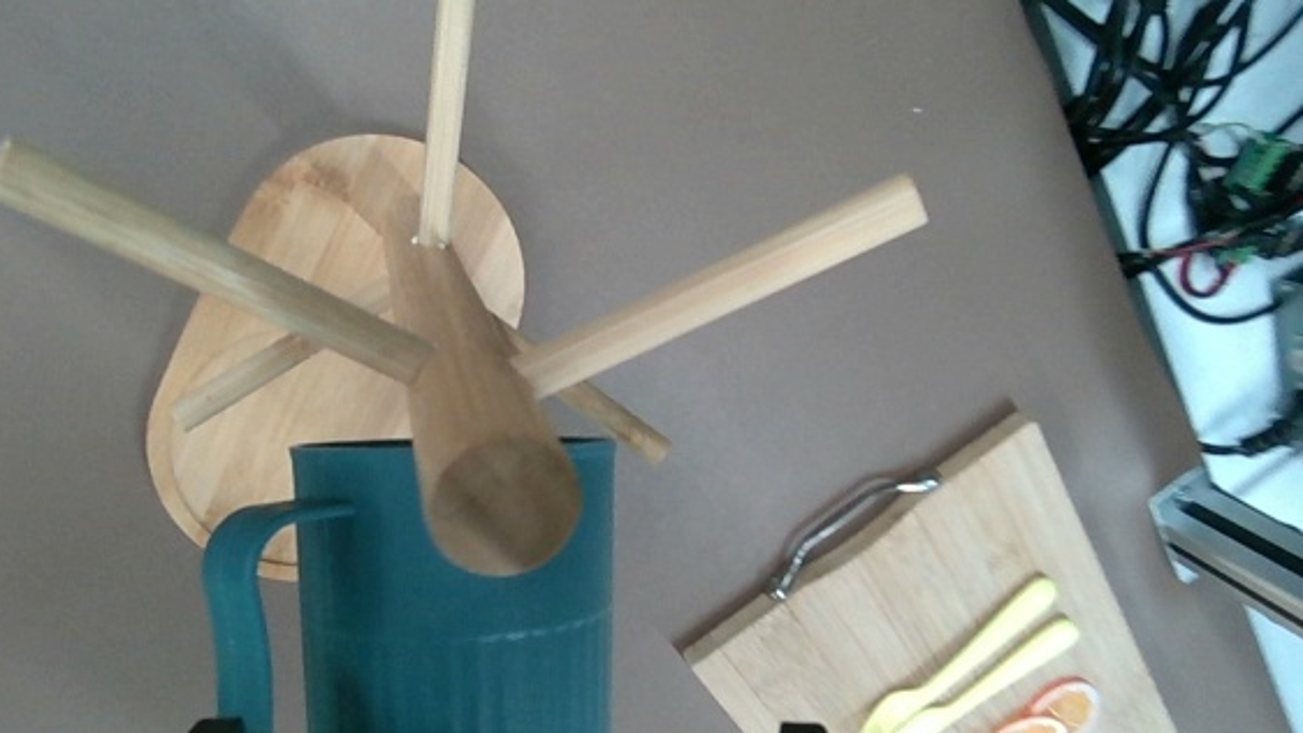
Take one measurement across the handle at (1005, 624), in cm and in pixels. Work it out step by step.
Actual span ≈ 10.5 cm
Opposite edges: (923, 697), (1054, 582)
Span in pixels = √((1054 − 923)² + (697 − 582)²) = 174 px
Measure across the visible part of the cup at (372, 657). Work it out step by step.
Actual span ≈ 8.9 cm
Opposite edges: (216, 657), (608, 657)
Span in pixels = 608 − 216 = 392 px
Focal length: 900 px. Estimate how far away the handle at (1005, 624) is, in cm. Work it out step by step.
Distance from the camera = focal length × actual span / span in pixels = 900 × 10.5 / 174 = 54.3 cm
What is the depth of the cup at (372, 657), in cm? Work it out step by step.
Distance from the camera = focal length × actual span / span in pixels = 900 × 8.9 / 392 = 20.4 cm
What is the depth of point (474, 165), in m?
0.398
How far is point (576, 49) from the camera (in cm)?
38.9
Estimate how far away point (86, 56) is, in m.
0.349
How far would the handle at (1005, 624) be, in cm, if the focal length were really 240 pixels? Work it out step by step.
Distance from the camera = focal length × actual span / span in pixels = 240 × 10.5 / 174 = 14.5 cm
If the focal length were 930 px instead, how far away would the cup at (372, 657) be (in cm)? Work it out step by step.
Distance from the camera = focal length × actual span / span in pixels = 930 × 8.9 / 392 = 21.1 cm
